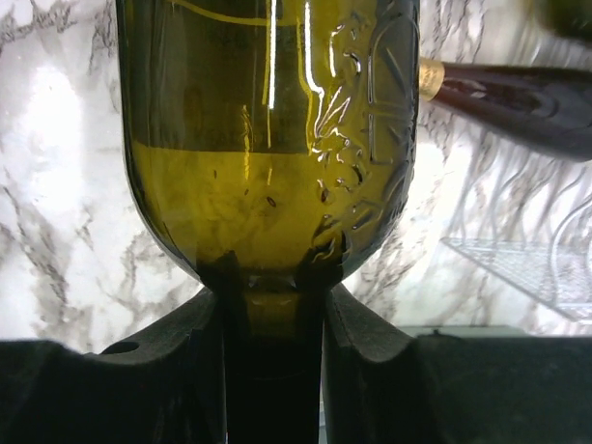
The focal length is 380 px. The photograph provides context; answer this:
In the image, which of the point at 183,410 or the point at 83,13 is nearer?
the point at 183,410

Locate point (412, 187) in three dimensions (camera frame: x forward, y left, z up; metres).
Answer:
(0.356, -0.110, 0.032)

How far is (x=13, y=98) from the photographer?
0.784ft

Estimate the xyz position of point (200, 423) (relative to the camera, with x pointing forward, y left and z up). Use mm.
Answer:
(84, 21, -45)

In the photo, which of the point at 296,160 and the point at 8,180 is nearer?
the point at 296,160

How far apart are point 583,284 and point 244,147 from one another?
58.3cm

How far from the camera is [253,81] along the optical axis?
68 mm

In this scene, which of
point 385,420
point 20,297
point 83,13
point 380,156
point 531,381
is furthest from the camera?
point 20,297

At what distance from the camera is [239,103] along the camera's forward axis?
6.9cm

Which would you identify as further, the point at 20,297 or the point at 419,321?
the point at 419,321

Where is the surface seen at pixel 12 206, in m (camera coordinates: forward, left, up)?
(0.261, 0.199, 0.011)

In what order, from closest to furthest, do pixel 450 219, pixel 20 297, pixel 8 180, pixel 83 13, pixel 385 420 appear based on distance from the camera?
pixel 385 420
pixel 83 13
pixel 8 180
pixel 20 297
pixel 450 219

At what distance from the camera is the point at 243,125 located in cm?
7.0

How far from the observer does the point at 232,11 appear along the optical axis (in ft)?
0.212

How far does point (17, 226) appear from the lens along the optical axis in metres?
0.267

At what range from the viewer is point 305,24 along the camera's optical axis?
2.61 inches

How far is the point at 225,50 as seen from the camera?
0.067 metres

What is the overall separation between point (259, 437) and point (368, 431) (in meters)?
0.055

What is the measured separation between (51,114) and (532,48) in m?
0.395

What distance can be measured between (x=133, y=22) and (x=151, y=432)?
75mm

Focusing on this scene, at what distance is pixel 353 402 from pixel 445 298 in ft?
1.312

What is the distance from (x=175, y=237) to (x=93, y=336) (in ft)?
0.952

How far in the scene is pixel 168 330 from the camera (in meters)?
0.084
